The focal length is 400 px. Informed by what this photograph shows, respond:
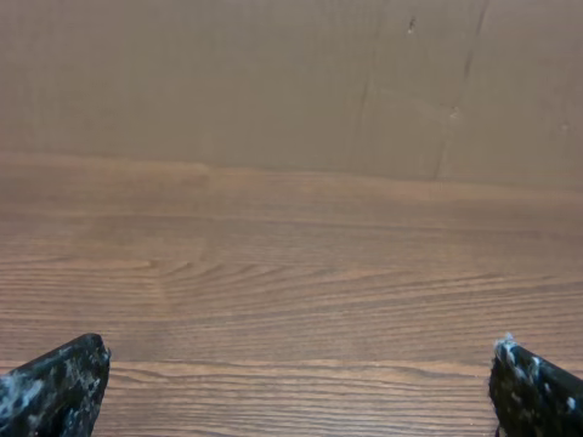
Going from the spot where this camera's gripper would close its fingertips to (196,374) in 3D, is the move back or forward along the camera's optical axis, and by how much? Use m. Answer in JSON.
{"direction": "forward", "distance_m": 0.191}

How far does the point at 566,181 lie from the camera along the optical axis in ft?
2.21

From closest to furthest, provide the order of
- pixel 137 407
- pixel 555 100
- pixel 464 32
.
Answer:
pixel 137 407 → pixel 464 32 → pixel 555 100

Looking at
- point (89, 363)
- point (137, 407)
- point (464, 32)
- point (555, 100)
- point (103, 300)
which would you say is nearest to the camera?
point (89, 363)

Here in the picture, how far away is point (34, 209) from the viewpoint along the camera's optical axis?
1.485 ft

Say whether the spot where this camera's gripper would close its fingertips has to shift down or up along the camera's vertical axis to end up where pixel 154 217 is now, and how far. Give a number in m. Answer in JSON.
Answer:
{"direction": "up", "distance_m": 0.035}

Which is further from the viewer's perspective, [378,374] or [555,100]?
[555,100]

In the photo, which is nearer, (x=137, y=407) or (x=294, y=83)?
(x=137, y=407)

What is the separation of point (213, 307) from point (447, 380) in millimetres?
200

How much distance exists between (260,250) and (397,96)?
12.97 inches

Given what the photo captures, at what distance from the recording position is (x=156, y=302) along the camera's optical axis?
0.34 meters

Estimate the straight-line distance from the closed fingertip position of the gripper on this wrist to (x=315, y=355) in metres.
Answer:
0.23

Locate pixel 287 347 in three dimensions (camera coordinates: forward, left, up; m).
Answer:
(0.314, 0.003, -0.103)

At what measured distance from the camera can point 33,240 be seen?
0.40 m

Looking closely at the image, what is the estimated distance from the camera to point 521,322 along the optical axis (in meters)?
0.36

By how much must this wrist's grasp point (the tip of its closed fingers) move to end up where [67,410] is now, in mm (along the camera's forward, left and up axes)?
(-13, 49, -6)

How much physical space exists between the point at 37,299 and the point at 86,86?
32.8 centimetres

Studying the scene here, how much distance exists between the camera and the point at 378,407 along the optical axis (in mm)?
275

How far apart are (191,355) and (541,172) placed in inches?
25.53

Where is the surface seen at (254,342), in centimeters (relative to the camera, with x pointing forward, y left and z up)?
(31.6, 2.9, -9.9)

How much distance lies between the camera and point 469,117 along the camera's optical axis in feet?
1.99

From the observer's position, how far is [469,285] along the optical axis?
406 millimetres

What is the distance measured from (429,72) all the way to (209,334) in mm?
478

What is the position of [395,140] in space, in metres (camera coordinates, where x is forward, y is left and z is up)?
(0.614, -0.163, 0.123)

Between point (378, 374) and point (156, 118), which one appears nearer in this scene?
point (378, 374)

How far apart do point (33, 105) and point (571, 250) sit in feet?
2.43

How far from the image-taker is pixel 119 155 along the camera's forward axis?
588mm
